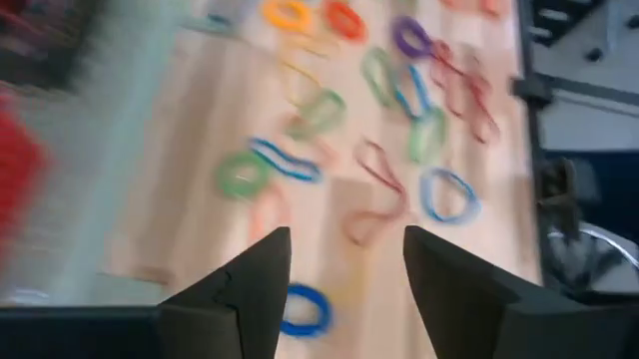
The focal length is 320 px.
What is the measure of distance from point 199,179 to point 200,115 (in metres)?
0.071

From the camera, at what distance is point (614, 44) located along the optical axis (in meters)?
1.621

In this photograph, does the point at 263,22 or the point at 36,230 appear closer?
the point at 36,230

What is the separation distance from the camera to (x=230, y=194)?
31.8cm

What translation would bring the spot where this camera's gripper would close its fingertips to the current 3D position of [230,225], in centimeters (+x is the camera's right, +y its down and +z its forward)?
(-9.8, 2.3, 20.1)

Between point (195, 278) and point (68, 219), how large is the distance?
5.04 inches

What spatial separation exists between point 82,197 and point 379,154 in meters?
0.297

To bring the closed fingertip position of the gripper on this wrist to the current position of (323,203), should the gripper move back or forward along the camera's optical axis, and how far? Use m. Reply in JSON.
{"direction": "forward", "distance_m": 0.220}

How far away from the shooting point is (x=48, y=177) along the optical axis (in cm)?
30.1

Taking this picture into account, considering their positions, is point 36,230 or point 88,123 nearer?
point 36,230

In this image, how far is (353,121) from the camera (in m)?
0.364

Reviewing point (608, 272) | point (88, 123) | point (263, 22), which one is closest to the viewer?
point (88, 123)

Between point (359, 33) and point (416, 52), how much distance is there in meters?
0.075

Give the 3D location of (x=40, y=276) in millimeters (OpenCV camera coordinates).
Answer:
(-241, 81, 275)

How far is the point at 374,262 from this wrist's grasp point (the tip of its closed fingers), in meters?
0.222

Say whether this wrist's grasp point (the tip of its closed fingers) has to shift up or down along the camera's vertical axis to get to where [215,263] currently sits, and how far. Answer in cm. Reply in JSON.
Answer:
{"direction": "down", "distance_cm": 5.6}

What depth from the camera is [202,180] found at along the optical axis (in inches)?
12.61

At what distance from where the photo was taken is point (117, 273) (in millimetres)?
285

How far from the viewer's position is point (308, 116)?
1.175 ft

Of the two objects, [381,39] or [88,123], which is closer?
[88,123]

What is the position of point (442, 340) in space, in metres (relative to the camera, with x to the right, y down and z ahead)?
(0.030, 0.039, 0.080)

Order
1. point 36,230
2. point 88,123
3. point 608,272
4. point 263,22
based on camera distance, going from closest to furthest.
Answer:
point 36,230 → point 88,123 → point 263,22 → point 608,272

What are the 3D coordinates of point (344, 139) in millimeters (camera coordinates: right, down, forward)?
(26, -48, 356)

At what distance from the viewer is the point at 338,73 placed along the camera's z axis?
0.381 metres

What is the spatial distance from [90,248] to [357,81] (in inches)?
12.67

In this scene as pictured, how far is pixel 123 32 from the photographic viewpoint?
14.12 inches

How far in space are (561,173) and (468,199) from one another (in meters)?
0.094
